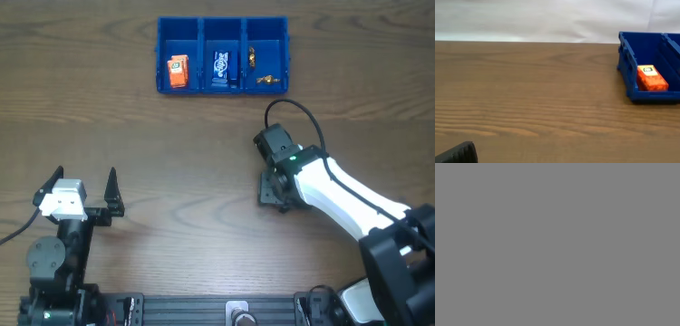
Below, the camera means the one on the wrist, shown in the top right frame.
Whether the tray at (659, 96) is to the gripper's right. yes
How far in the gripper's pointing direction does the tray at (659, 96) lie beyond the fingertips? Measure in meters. 0.251 m
